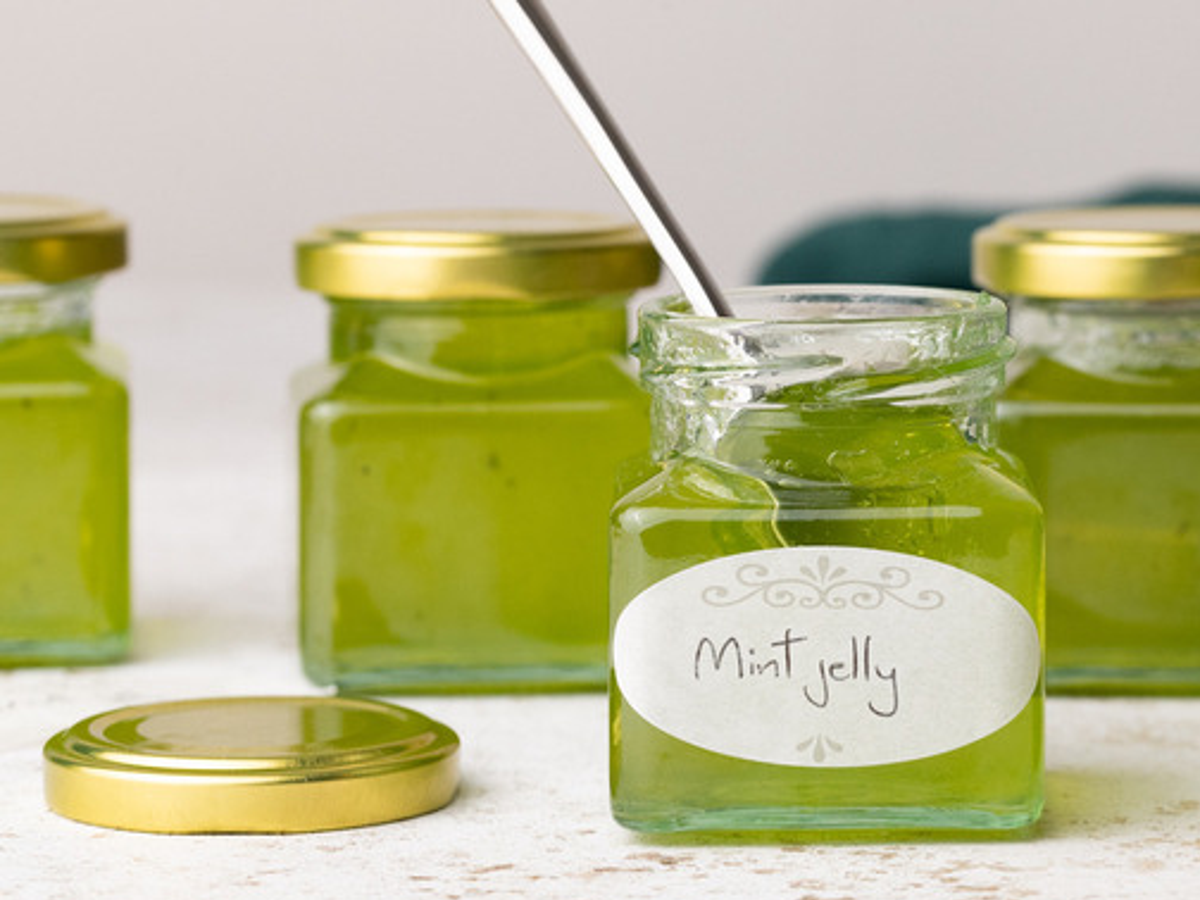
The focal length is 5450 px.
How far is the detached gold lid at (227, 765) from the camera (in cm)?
66.6
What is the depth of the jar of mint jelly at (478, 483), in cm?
72.9
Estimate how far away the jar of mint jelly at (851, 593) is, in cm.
64.4
